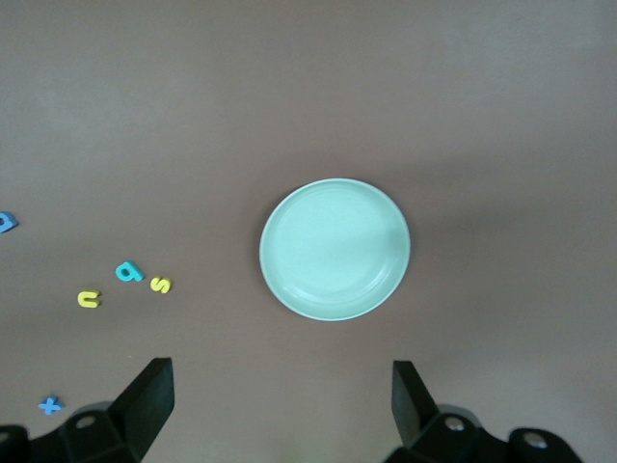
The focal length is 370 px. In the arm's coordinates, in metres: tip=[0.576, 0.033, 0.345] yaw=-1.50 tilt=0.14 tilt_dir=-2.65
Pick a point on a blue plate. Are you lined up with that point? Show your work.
Blue plate: at (335, 246)
Going straight down, the gripper lands at: (284, 215)
Gap right in the picture ≈ 0.068 m
Gap up in the picture ≈ -0.047 m
Picture right, in the arm's axes = (cos(yaw), sin(yaw)) = (cos(-1.50), sin(-1.50)) = (0.071, -0.997)
Picture up, in the arm's axes = (-sin(yaw), cos(yaw)) = (0.997, 0.071)
Move = gap right · picture right + gap up · picture up = 0.068 · (0.071, -0.997) + (-0.047) · (0.997, 0.071) = (-0.042, -0.071) m
Target = tip + move = (0.576, 0.033) + (-0.042, -0.071) = (0.534, -0.038) m
Length of the move = √((-0.042)² + (-0.071)²) = 0.082 m
Lined up (within 0.02 m)? 0.082 ≥ 0.02, so no
